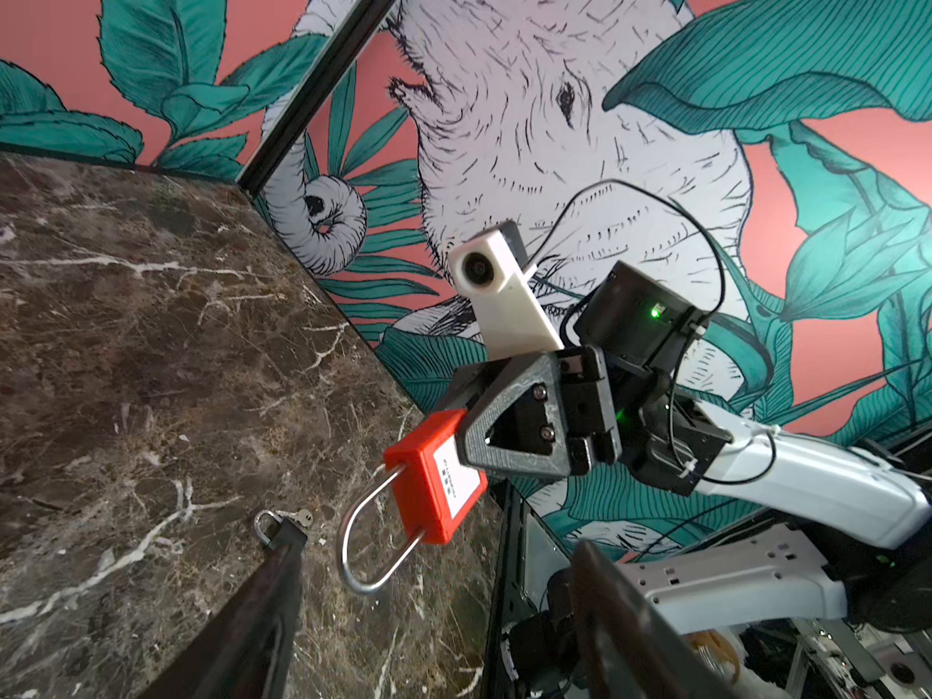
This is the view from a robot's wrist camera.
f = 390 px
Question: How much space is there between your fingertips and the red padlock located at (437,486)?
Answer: 6.2 cm.

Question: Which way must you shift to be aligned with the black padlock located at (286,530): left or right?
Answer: Left.

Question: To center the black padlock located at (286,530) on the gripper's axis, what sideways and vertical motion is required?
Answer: Left 12.7 cm, then down 21.3 cm.

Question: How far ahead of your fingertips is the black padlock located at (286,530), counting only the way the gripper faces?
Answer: 18.1 cm.

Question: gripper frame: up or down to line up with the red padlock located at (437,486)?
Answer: Down.

